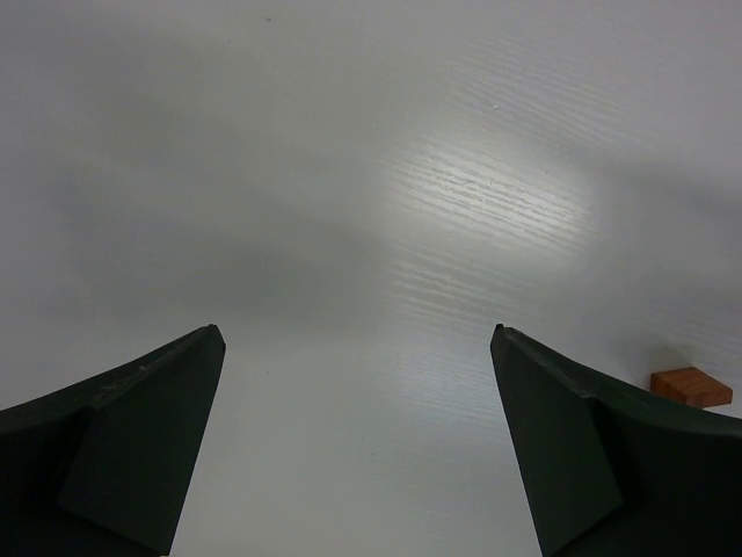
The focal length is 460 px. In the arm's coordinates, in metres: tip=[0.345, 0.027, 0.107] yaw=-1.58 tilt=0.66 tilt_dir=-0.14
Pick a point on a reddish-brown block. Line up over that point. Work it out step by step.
Reddish-brown block: pixel (686, 385)
Spot straight below the gripper: (343, 273)
Offset right in the picture: about 0.202 m
Offset up in the picture: about -0.070 m
Picture right, in the arm's axes = (cos(yaw), sin(yaw)) = (cos(-1.58), sin(-1.58)) = (-0.009, -1.000)
Picture up, in the arm's axes = (-sin(yaw), cos(yaw)) = (1.000, -0.009)
Move = offset right * picture right + offset up * picture up = 0.202 * (-0.009, -1.000) + (-0.070) * (1.000, -0.009) = (-0.072, -0.201) m
Target = tip + move = (0.345, 0.027) + (-0.072, -0.201) = (0.273, -0.174) m
Distance to move = sqrt((-0.072)^2 + (-0.201)^2) = 0.214 m
Lined up before the move (within 0.02 m)? 0.214 >= 0.02, so no
